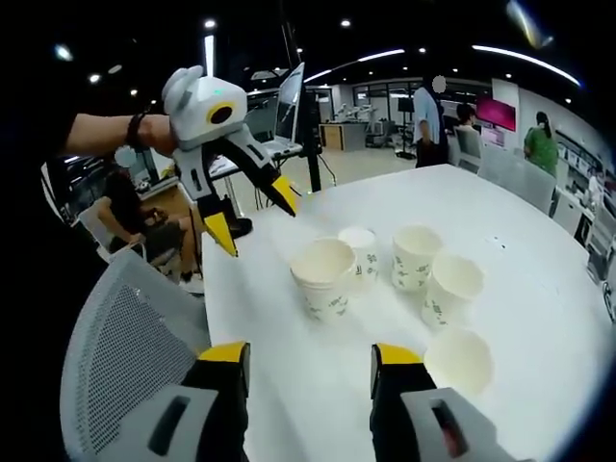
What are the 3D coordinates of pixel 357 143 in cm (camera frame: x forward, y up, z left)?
(427.1, 243.0, -115.6)

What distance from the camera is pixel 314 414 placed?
163mm

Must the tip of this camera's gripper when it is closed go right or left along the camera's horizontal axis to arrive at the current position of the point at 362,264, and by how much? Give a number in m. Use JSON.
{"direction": "right", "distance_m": 0.058}

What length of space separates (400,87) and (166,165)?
21.330ft

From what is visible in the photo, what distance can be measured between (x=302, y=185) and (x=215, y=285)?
2522mm

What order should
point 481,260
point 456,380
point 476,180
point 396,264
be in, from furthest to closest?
1. point 476,180
2. point 481,260
3. point 396,264
4. point 456,380

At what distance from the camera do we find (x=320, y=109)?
483.1 centimetres

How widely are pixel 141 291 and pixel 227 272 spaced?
17.5 cm

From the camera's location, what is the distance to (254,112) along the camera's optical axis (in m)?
4.548

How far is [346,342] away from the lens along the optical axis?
0.766 ft

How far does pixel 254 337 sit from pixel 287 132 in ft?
1.746

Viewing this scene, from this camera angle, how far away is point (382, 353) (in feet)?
0.294

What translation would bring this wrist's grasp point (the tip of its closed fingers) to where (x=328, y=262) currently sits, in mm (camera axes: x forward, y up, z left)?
(102, 37, -11)

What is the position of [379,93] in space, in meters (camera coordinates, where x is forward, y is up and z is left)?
(4.234, 4.285, -1.990)

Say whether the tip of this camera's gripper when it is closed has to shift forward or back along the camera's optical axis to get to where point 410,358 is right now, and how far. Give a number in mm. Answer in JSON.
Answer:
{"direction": "back", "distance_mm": 52}

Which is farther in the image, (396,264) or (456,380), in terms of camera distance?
(396,264)

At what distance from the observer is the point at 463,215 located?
438mm

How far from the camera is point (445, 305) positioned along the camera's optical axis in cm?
18.5

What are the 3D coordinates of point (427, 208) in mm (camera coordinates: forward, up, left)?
(477, 103, -324)

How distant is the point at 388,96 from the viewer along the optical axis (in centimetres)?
408.0

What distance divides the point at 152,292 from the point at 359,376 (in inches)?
12.02

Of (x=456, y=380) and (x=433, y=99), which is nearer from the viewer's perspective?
(x=456, y=380)

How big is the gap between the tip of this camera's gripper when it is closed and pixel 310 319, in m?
0.148

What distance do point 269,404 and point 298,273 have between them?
15.9 cm

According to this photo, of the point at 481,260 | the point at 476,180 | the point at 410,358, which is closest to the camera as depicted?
the point at 410,358

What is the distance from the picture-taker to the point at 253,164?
0.215m
